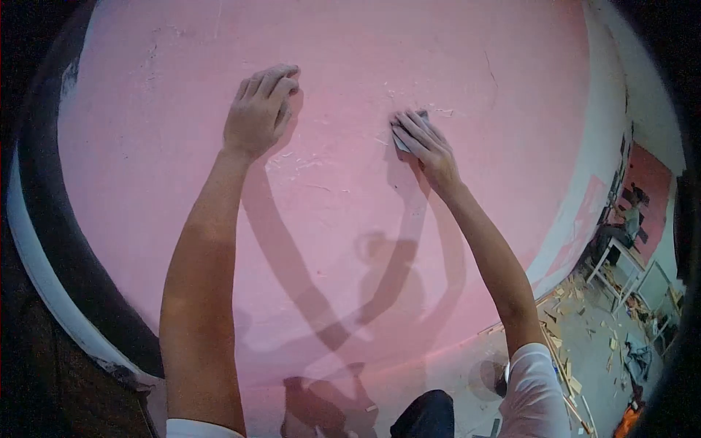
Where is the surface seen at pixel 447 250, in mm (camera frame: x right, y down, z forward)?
(298, 70, 638)

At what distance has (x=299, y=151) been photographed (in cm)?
36.8

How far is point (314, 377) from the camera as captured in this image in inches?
39.41

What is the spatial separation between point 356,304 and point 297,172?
44.3cm

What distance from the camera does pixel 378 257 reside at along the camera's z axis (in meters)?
0.563

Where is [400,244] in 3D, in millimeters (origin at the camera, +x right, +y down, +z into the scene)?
(127, 42, 559)

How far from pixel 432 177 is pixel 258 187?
31.6 centimetres

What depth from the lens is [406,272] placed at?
0.633 m

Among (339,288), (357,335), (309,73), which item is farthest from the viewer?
(357,335)

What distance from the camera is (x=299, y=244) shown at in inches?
18.84

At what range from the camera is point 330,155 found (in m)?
0.387

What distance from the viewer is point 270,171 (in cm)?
37.2

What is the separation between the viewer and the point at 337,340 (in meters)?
0.784

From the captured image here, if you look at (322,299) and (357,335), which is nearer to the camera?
(322,299)

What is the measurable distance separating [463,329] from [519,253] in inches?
76.05

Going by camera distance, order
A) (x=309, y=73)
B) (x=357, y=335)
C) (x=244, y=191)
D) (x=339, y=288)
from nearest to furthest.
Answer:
(x=309, y=73), (x=244, y=191), (x=339, y=288), (x=357, y=335)

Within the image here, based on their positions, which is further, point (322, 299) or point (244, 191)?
point (322, 299)

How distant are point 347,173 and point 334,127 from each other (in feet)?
0.305

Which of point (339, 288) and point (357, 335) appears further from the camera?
point (357, 335)

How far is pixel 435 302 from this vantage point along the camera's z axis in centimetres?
83.0

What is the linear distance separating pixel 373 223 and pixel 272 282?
28.1cm

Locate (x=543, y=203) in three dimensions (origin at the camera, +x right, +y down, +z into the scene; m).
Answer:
(2.289, -0.282, 1.912)

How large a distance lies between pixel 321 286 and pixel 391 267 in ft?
0.638
